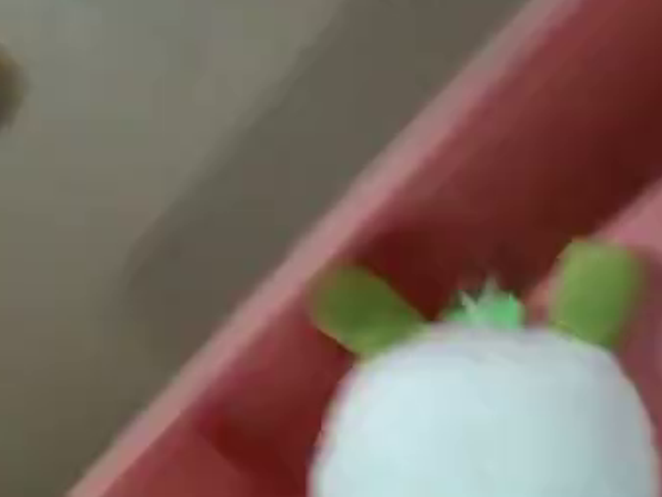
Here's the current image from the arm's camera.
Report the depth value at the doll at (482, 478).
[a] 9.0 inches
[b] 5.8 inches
a
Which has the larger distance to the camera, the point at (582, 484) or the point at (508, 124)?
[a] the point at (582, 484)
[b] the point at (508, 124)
b
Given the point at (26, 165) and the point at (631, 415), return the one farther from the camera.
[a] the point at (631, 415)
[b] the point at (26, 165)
b
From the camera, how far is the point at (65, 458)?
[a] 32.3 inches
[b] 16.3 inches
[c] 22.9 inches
b
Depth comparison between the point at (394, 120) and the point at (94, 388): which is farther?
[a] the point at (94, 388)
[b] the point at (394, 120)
a
